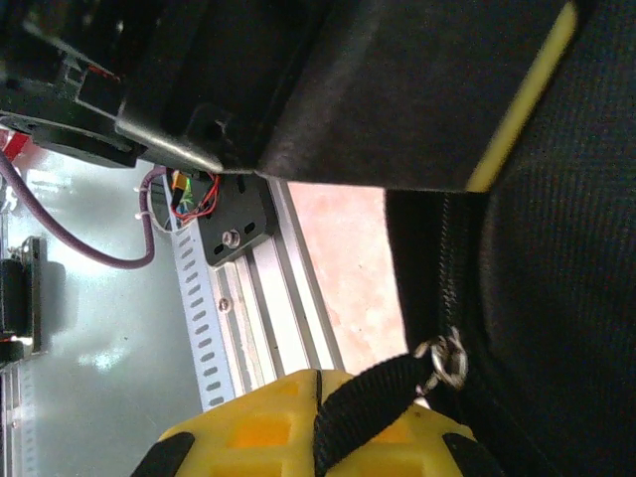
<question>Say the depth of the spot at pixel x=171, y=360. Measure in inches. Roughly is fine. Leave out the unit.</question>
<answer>13</answer>
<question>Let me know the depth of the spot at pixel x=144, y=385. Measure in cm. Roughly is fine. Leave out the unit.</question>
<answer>35</answer>
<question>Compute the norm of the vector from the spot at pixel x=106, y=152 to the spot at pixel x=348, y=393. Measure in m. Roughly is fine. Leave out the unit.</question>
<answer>0.22</answer>
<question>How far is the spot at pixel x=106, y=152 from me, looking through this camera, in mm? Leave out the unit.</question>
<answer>224</answer>
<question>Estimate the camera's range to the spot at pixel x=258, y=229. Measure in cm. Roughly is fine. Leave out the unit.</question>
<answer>27</answer>
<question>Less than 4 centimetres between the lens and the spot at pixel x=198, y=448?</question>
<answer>no</answer>
